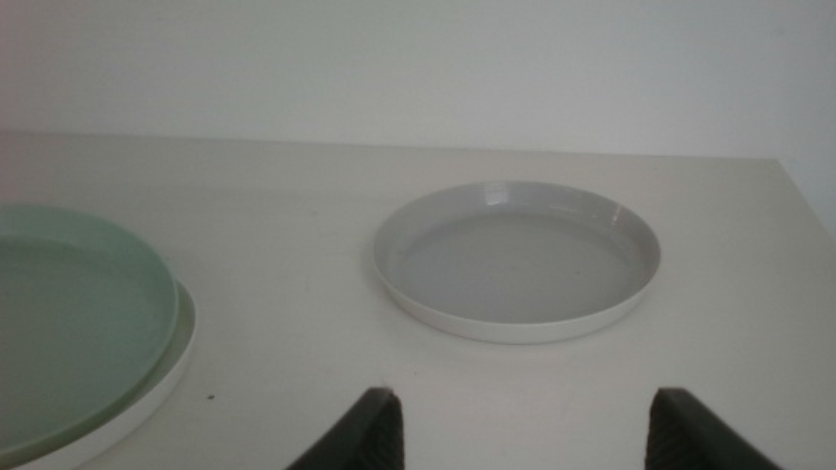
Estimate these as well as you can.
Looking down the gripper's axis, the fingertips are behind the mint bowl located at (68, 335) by 10.0in.
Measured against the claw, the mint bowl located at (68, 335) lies left.
